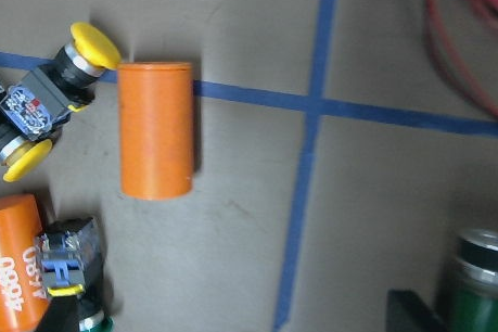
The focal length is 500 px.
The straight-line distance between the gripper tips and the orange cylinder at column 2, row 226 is 20.9 cm.
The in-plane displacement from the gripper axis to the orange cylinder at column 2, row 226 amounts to 13.3 cm to the left and 2.6 cm down.
